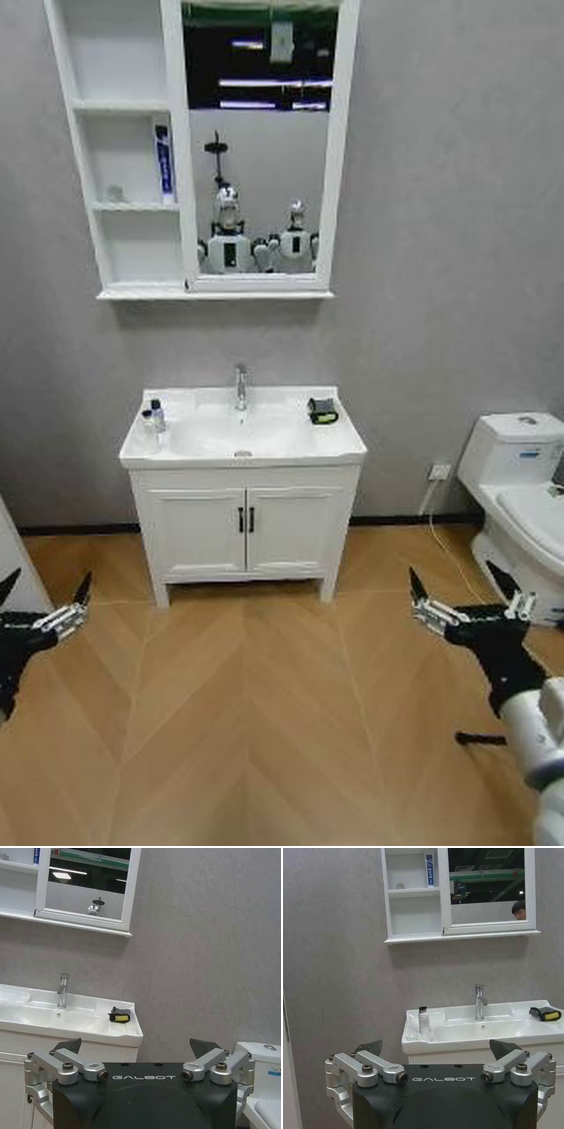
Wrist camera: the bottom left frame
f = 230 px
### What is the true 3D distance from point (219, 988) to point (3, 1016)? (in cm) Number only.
119.0

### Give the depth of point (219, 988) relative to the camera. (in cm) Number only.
140.5

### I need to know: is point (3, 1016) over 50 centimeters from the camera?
Yes

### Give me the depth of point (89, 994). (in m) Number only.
1.314

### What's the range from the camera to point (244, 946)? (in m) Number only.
1.381

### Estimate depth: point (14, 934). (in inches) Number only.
47.4

